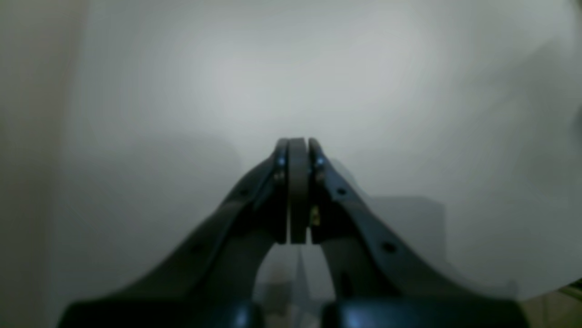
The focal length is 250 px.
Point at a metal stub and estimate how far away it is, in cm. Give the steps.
Pixel: (298, 158)
Edges: (298, 138), (298, 243)
Apparent span = 243 - 138 = 105 px
Physical span: about 4.6 cm
Distance = focal length * physical span / apparent span = 250 * 4.6 / 105 = 11.0 cm
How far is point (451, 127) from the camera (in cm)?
14.8
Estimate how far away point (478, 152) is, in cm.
14.8
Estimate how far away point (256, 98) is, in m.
0.153
